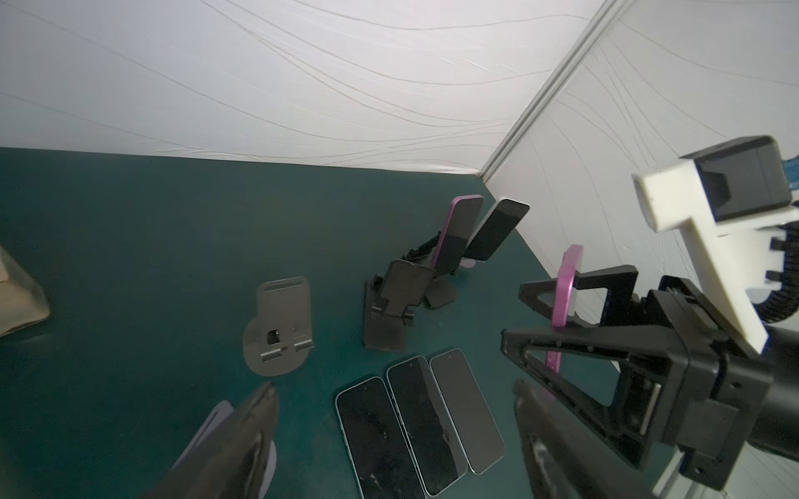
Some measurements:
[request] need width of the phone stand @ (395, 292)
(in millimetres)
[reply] ~85 millimetres
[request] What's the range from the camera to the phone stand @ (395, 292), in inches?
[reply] ~15.8 inches
